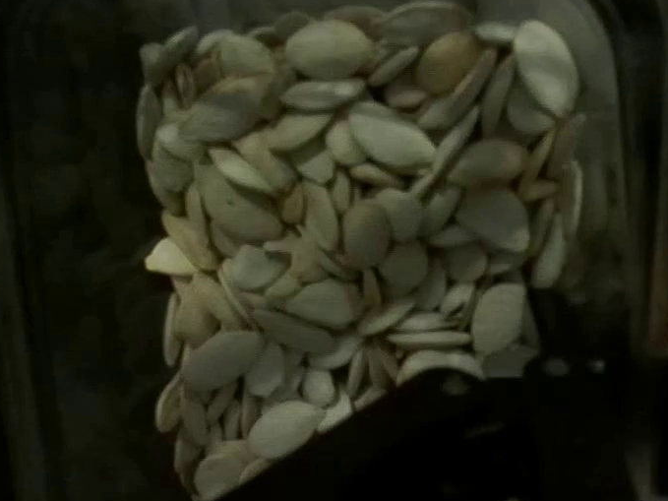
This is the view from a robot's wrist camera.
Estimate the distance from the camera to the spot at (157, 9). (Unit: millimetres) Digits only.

188

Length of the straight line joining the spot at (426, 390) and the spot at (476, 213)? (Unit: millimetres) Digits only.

67

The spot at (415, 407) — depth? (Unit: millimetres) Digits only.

114

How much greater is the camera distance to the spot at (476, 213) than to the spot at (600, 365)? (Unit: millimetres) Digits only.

41

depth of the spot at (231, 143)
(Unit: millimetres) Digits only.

182

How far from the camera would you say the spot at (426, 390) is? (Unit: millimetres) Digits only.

118

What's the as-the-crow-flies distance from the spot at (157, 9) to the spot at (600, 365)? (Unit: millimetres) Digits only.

136

